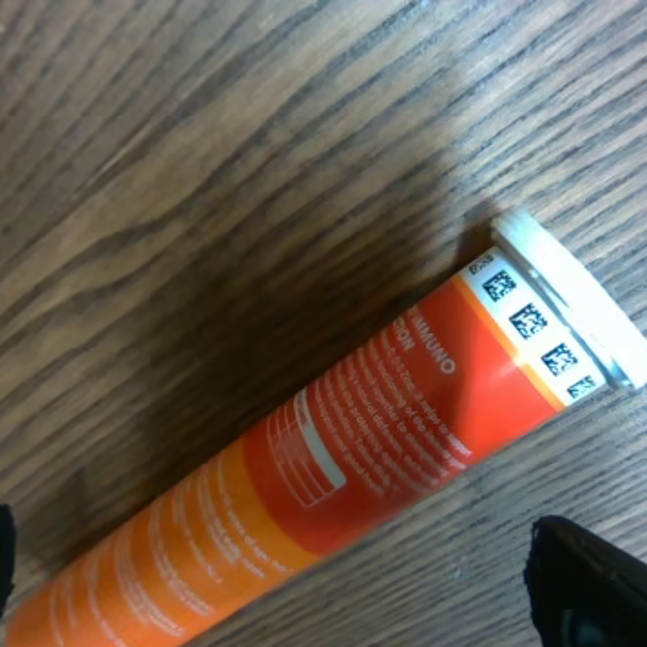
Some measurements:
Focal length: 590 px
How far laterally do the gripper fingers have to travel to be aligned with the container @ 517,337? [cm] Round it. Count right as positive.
4
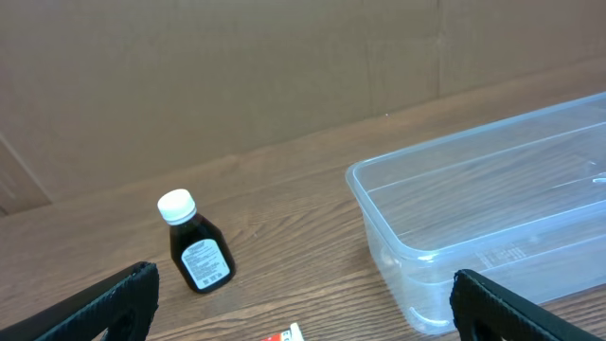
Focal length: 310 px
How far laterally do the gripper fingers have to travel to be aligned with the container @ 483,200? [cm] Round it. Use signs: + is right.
20
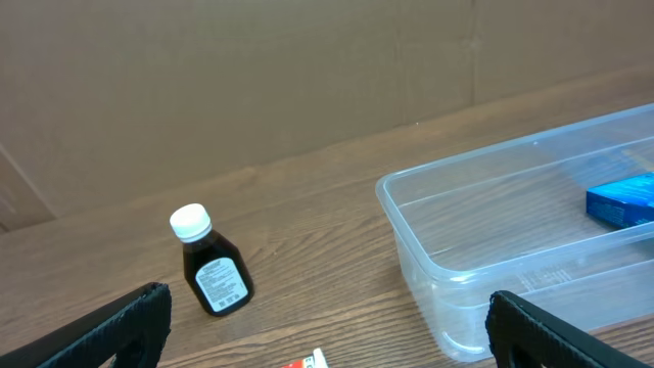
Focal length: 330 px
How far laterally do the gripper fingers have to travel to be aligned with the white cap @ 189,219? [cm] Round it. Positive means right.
-12
